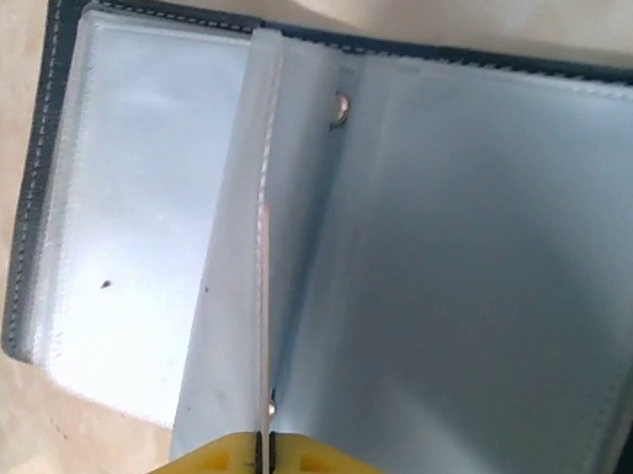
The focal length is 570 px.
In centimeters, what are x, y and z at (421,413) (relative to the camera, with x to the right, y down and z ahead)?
(2.2, 3.7, 12.1)

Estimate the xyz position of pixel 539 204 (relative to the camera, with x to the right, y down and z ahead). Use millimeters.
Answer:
(40, -6, 107)

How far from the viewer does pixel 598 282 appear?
0.335 feet

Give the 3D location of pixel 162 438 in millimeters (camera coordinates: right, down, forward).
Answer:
(-47, 62, 169)

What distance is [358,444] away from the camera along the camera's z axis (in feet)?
0.424

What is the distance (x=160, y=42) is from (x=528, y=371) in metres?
0.102

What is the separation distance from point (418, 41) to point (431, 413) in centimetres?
7.6

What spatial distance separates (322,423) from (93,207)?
0.076 meters

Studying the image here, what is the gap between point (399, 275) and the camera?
0.404 feet

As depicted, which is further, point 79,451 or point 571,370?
point 79,451

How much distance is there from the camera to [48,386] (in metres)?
0.206

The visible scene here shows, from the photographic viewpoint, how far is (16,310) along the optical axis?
0.147 m

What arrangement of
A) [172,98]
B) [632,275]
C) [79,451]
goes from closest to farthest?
[632,275], [172,98], [79,451]

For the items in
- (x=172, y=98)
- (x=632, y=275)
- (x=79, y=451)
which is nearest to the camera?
(x=632, y=275)

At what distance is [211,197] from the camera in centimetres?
12.3

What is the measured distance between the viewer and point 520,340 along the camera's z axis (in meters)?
0.109

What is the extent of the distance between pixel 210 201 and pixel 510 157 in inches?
2.38

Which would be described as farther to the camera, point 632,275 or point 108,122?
point 108,122

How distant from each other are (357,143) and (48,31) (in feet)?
0.275

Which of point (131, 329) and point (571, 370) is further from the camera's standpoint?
point (131, 329)

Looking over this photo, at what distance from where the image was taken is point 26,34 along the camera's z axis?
0.680ft

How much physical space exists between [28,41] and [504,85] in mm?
179

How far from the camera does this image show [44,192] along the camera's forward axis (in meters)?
0.142
